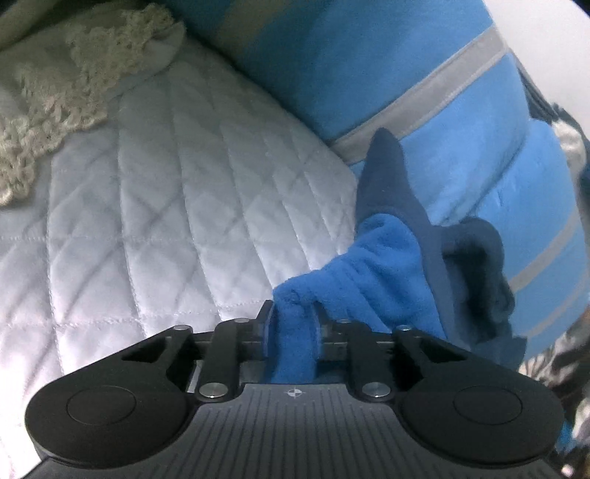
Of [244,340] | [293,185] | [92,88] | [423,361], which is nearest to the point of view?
[423,361]

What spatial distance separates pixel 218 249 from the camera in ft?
0.535

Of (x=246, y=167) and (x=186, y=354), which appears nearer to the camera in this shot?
(x=186, y=354)

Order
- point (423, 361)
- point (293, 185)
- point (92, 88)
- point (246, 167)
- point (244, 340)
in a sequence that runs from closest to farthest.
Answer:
point (423, 361) → point (244, 340) → point (92, 88) → point (246, 167) → point (293, 185)

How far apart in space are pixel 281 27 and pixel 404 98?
152 millimetres

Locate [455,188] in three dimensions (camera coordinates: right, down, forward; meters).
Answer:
(0.212, -0.077, 0.307)

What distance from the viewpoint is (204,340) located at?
9.2 centimetres

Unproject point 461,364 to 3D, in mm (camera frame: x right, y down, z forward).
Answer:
(49, 34, 63)

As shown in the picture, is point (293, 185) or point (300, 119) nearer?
point (293, 185)

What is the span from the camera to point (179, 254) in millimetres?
143

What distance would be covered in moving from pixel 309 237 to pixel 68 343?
191mm

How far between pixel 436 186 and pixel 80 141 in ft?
1.202

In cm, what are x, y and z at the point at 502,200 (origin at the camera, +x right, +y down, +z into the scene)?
(32.8, -7.3, 33.1)

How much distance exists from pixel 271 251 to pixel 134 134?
12.9 cm

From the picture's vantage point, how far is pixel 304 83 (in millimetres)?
257

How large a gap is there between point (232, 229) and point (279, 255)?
4.0 cm

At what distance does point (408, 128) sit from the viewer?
0.271 metres

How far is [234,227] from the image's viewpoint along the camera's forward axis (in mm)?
179

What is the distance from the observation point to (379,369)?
0.067 metres

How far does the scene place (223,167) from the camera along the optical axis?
0.645 feet

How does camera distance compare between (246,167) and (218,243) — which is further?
(246,167)

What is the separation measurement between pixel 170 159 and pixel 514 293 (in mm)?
578

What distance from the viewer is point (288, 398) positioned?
5.8 cm
